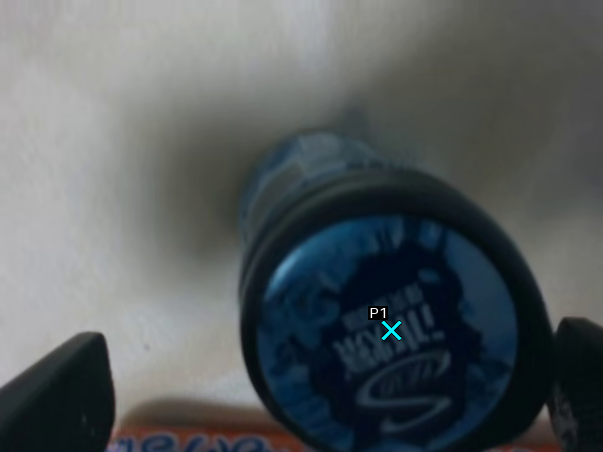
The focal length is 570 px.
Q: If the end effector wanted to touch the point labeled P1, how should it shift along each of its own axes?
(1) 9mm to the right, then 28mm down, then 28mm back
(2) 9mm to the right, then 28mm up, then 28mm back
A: (2) 9mm to the right, then 28mm up, then 28mm back
